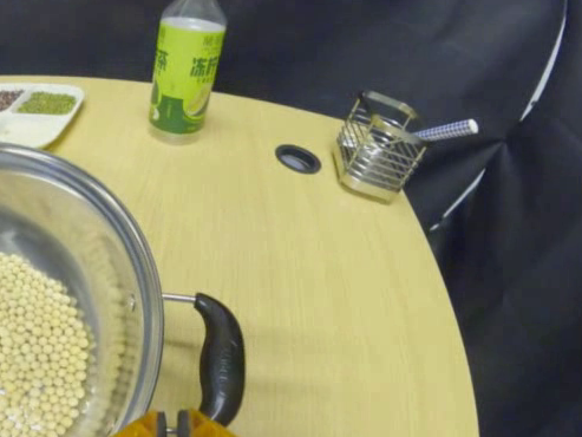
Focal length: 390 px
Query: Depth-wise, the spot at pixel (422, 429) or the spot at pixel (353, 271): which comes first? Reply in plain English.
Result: The spot at pixel (422, 429) is in front.
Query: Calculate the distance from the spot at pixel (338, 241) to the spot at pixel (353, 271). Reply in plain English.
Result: I get 3.8 cm.
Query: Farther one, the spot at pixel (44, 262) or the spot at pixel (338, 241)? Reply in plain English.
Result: My answer is the spot at pixel (338, 241).
